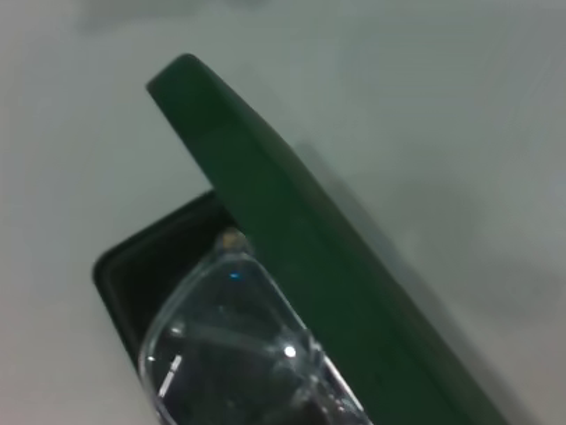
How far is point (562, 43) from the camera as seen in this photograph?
0.277 meters

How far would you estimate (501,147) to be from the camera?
0.857ft

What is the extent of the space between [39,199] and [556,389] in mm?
183

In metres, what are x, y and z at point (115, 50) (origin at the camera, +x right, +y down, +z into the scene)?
(-0.065, -0.063, 0.327)

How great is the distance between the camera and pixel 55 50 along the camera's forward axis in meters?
0.335

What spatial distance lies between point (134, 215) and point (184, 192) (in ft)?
0.061

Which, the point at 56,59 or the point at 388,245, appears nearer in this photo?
the point at 388,245

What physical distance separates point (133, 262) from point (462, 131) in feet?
0.365

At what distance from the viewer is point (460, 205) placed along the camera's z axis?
9.99 inches

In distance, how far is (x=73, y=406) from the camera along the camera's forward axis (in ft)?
0.840

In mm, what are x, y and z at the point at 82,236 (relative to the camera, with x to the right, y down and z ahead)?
(-68, 8, 288)

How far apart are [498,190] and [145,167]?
12.1cm

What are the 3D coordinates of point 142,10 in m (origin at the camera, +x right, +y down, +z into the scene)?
(-0.056, -0.080, 0.334)

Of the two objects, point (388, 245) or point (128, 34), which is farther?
point (128, 34)

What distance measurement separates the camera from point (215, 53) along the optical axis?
310 mm

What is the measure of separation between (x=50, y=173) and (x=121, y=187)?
0.098 feet

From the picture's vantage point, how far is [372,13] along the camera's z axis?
303 millimetres

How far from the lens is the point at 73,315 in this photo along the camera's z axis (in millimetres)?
273

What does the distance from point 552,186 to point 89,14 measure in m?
0.196

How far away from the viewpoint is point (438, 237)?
9.85 inches
